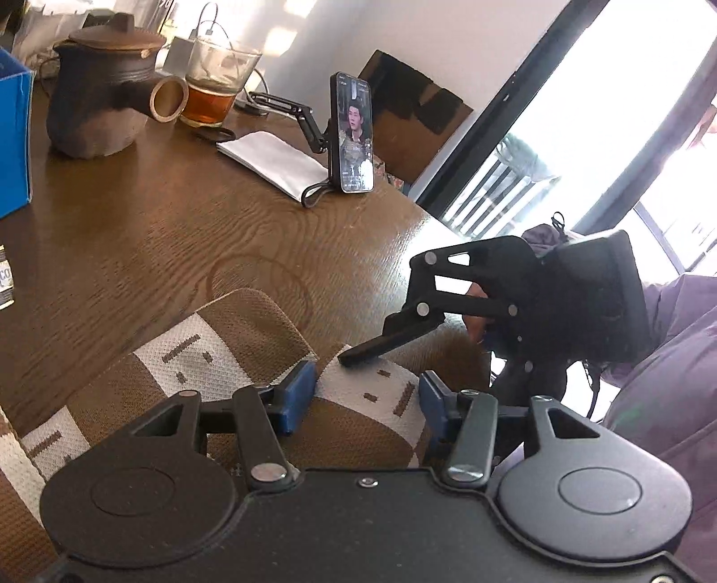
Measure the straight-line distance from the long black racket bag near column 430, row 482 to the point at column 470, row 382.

Not in the image

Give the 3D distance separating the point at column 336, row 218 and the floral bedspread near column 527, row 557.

Not in this picture

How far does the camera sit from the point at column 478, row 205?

128.2 centimeters

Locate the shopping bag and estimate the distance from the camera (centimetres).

column 215, row 359, 15.6 centimeters

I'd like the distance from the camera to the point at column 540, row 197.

116.0 centimeters

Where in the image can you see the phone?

column 354, row 135

